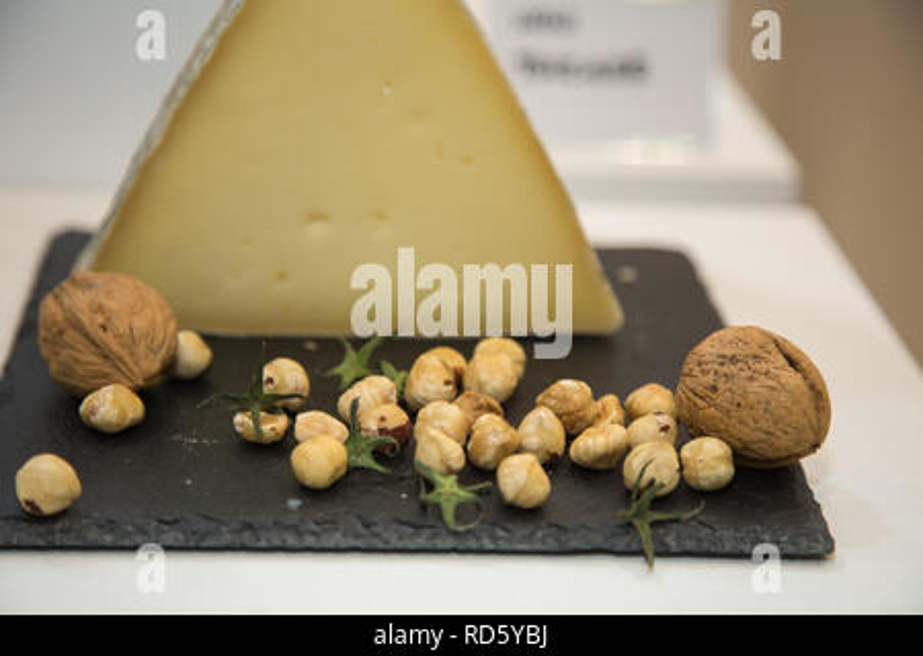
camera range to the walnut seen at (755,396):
19.3 inches
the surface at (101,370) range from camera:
20.5 inches
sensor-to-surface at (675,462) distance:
19.1 inches
